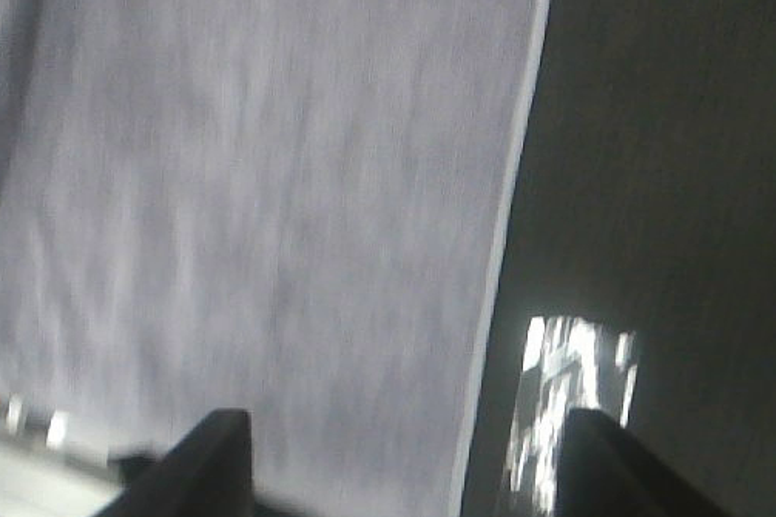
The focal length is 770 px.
With respect to the gripper tips, the lateral displacement of the towel located at (250,155) is 6.3 cm to the left.
Judging by eye, the towel located at (250,155) is 34.2 cm from the camera.
